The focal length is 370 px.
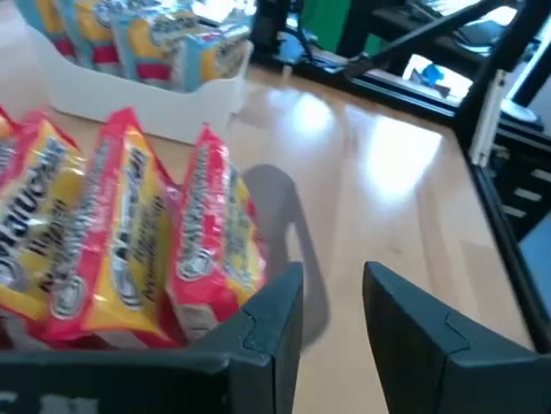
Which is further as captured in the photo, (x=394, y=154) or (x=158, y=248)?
(x=394, y=154)

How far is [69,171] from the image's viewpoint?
0.20m

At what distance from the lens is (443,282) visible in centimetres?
33.8

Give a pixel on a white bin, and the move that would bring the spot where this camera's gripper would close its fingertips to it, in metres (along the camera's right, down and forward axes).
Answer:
(145, 98), offset (-0.141, -0.124, 0.254)

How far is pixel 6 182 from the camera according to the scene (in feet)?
0.56

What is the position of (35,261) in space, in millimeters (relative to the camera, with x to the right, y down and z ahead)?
(-103, 23, 164)

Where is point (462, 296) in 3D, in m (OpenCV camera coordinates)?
(0.172, 0.082, 0.330)

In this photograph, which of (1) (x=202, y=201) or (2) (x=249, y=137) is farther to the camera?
(2) (x=249, y=137)

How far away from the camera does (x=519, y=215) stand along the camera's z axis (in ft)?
2.23

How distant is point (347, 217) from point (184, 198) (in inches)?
8.49

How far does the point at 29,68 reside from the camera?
1.432ft

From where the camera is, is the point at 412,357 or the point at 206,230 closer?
the point at 412,357

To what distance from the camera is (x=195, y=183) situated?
199 millimetres

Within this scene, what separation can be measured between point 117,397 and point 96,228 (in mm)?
140

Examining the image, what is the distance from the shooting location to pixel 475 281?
0.35 m

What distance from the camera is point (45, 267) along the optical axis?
0.17 m

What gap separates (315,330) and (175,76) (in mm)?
257

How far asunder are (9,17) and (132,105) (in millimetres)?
308
